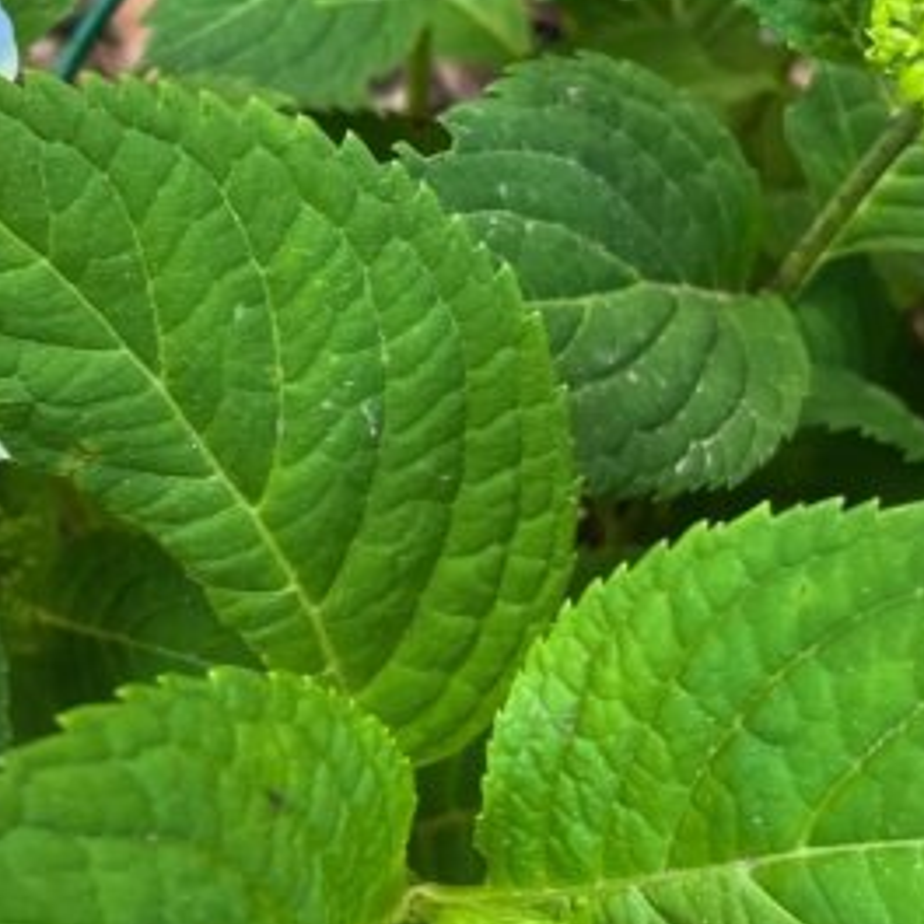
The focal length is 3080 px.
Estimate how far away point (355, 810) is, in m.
0.44
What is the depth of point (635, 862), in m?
0.45
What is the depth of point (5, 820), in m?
0.40
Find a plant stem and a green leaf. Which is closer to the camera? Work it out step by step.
Plant stem: pixel (845, 204), depth ≈ 55.0 cm
Green leaf: pixel (246, 369), depth ≈ 45.4 cm
Compare the depths: 45.4 < 55.0
Answer: green leaf
